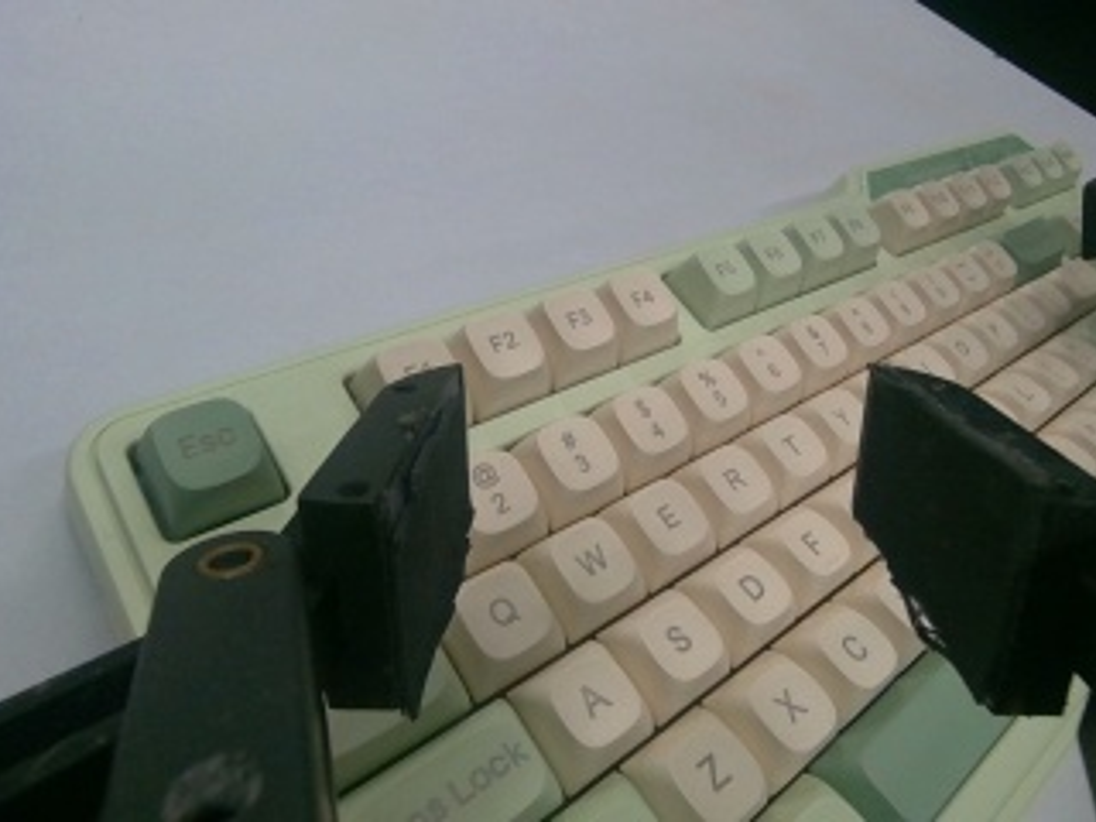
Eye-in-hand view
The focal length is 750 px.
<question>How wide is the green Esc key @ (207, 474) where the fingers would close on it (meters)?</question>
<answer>0.019m.</answer>
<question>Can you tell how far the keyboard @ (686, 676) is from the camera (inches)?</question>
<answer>4.7in.</answer>
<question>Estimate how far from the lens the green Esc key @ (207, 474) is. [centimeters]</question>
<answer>11.4cm.</answer>
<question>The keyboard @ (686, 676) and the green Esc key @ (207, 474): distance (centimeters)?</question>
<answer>8.2cm.</answer>
